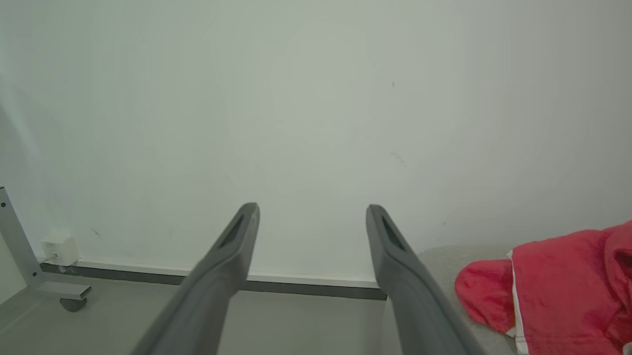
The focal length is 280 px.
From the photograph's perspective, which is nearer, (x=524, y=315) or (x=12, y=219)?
(x=524, y=315)

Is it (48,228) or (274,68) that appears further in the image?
(48,228)

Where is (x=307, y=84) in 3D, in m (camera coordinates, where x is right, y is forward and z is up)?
(-0.021, 0.621, 0.206)

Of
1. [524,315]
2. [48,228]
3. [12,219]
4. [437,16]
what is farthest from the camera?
[48,228]

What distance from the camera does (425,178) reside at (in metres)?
0.65

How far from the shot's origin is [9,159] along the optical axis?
0.80 meters

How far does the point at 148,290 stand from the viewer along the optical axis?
0.85 m

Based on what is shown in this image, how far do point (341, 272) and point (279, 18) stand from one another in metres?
0.65

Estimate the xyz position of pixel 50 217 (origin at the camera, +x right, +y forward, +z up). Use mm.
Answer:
(-860, 848, -127)

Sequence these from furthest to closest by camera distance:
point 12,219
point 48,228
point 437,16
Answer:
point 48,228 → point 12,219 → point 437,16

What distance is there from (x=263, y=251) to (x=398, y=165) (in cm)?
44.6

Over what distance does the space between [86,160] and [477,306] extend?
3.191 feet

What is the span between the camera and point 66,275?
2.881 ft

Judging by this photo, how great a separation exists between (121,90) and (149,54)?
122mm

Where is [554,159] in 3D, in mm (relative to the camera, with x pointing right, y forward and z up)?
(530, 594, 42)

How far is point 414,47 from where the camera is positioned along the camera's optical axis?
0.57 metres

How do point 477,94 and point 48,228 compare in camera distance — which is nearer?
point 477,94

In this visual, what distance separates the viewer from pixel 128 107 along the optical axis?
69.3 centimetres

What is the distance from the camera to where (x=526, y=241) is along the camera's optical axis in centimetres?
66.8

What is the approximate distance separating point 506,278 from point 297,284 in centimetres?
61.1

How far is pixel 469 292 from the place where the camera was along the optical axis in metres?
0.30

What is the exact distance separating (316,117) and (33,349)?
928 millimetres

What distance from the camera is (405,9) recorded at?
549 mm
